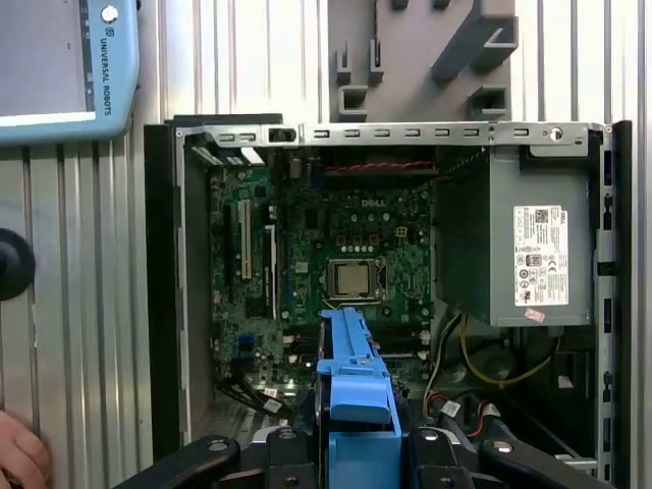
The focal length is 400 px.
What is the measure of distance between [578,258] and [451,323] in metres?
0.164

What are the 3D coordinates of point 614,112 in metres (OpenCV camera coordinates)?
(0.338, -0.160, 0.466)

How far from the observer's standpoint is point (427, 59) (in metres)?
0.454

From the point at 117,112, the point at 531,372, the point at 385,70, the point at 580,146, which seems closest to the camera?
the point at 580,146

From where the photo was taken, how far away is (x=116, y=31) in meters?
0.413

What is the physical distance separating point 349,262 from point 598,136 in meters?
0.250

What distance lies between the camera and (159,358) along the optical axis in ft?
0.957

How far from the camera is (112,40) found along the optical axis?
0.413 m

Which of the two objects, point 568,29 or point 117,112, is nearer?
point 117,112

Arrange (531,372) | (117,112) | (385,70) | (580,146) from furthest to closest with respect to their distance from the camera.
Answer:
(385,70)
(117,112)
(531,372)
(580,146)

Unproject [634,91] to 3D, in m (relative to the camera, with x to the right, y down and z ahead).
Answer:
(0.360, -0.185, 0.466)

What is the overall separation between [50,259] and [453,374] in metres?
0.482

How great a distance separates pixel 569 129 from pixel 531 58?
8.77 inches

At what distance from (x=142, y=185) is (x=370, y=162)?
0.943 feet

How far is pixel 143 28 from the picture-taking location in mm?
454

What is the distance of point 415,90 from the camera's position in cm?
45.5

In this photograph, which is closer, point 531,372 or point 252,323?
point 531,372

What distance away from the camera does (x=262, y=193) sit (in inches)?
17.42

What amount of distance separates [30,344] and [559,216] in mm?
563

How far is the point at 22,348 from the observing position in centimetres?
46.2

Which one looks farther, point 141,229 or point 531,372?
point 141,229

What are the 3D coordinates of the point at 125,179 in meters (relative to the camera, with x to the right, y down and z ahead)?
(-0.229, -0.079, 0.457)

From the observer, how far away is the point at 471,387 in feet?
1.499
